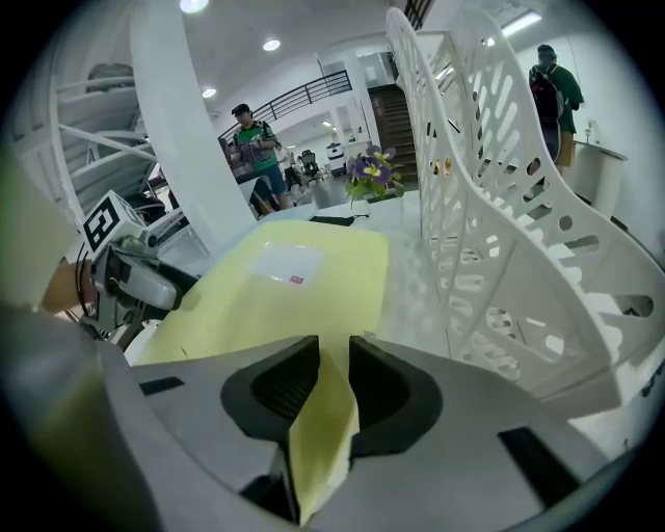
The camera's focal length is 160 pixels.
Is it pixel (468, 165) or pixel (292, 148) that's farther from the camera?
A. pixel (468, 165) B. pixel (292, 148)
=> B.
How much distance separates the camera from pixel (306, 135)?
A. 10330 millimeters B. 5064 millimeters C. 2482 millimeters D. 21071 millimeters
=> B.
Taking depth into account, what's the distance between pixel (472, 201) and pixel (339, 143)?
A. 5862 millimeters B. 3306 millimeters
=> A.
